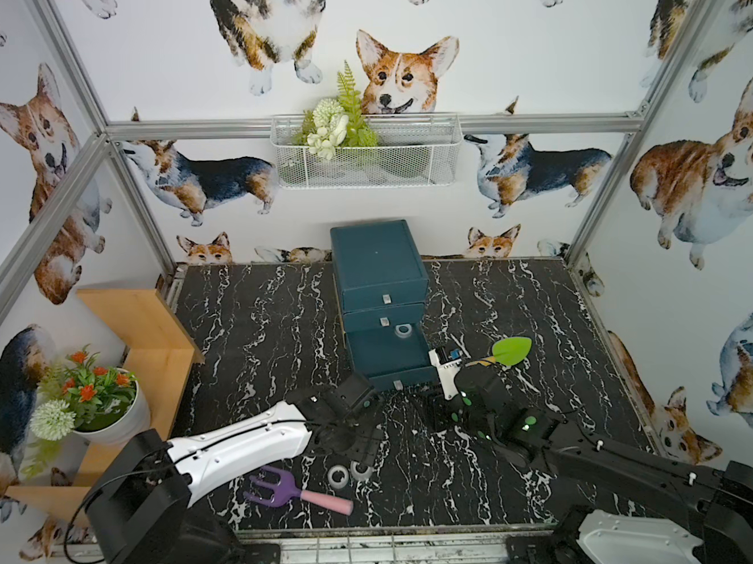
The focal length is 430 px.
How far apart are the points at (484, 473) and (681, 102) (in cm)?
85.4
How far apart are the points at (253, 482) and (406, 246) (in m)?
0.596
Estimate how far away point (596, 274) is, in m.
1.190
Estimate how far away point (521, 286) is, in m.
1.183
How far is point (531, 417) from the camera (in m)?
0.624
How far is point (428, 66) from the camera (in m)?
0.876
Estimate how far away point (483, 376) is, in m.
0.643
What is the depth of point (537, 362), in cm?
102.7
